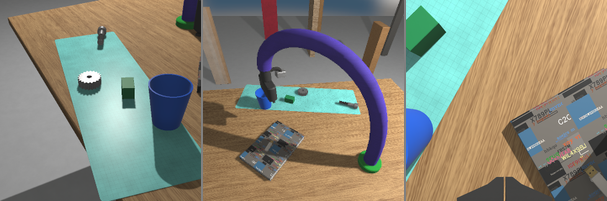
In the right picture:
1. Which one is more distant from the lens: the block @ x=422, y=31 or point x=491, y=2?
Point x=491, y=2.
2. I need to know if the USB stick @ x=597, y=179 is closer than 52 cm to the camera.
Yes.
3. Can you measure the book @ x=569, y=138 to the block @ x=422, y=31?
23.3 cm.
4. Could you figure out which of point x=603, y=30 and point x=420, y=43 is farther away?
Point x=603, y=30.
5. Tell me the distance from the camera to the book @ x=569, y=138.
23.5 cm.
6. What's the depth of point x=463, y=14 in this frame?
24.2 cm.
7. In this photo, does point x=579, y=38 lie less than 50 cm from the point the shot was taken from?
Yes.
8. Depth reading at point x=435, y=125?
24.4 cm.
